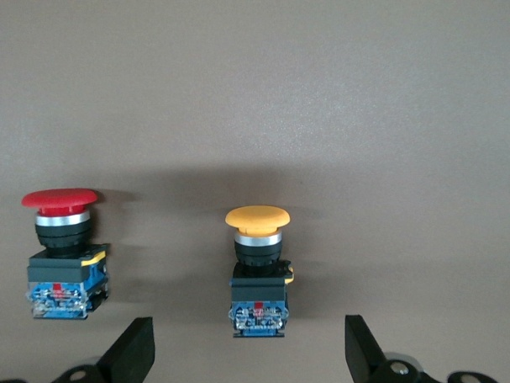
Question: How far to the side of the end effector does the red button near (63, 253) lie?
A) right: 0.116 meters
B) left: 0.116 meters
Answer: B)

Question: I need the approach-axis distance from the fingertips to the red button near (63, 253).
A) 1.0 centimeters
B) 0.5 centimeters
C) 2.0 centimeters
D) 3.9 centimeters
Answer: D)

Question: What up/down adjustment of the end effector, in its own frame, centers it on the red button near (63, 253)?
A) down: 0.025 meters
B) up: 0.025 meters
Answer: B)

